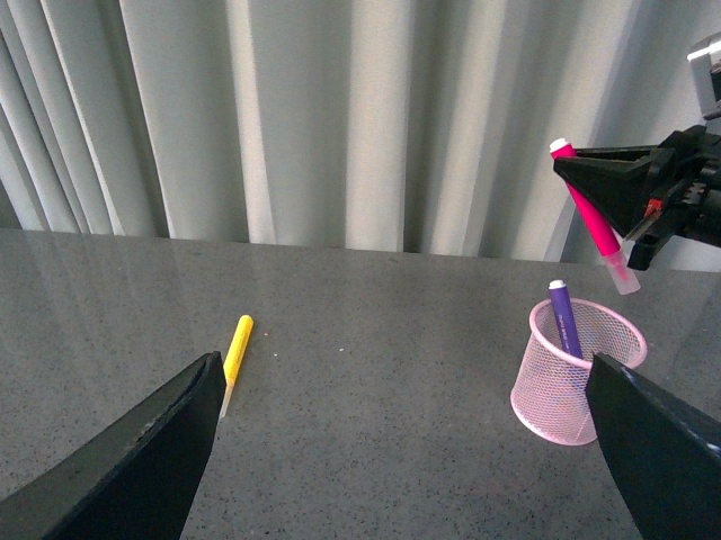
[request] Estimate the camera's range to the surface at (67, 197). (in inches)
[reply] 25 in
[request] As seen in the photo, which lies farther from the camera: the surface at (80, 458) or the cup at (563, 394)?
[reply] the cup at (563, 394)
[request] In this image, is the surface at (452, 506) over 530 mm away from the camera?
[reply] no
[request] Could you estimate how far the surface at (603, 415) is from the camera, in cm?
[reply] 9 cm
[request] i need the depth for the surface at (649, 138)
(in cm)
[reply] 58 cm
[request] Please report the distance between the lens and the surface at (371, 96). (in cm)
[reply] 54 cm
